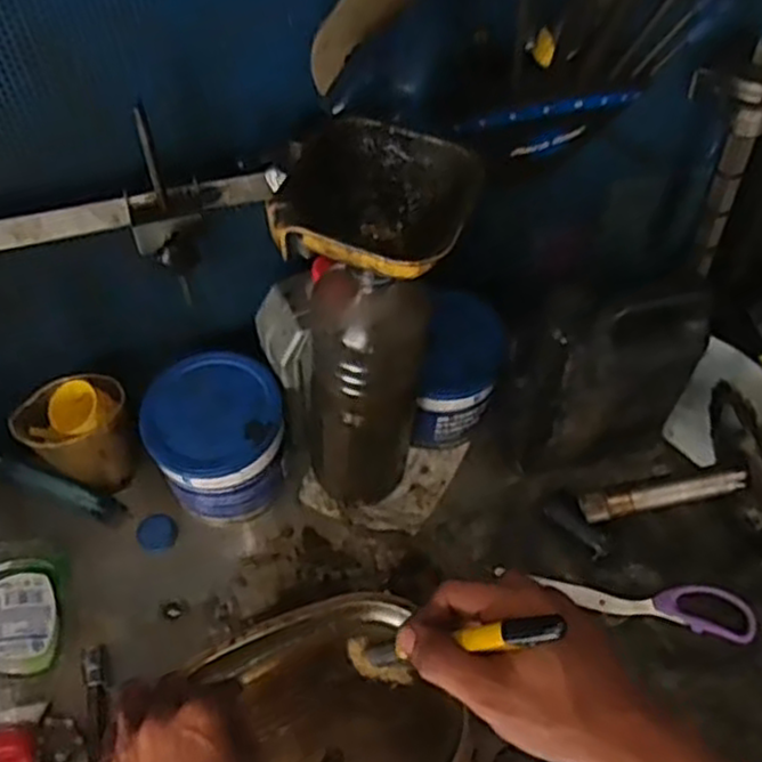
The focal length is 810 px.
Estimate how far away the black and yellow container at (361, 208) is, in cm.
44.0
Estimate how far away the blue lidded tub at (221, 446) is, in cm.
64.6
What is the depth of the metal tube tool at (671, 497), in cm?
59.8
